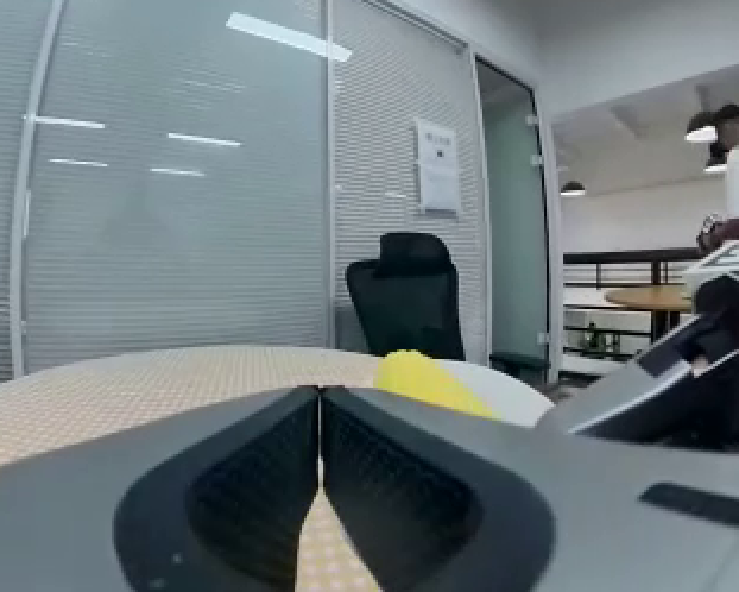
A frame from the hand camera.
viewer distance to the checked cloth at 136,393: 62.1 cm
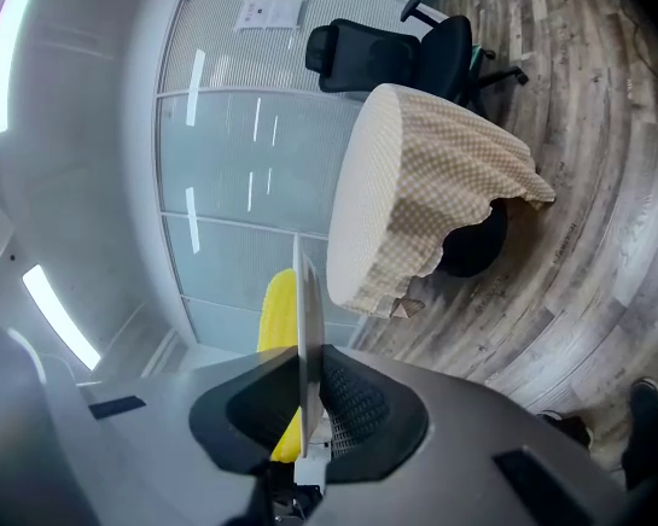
viewer distance to the spot at 406,124: 28.6 cm
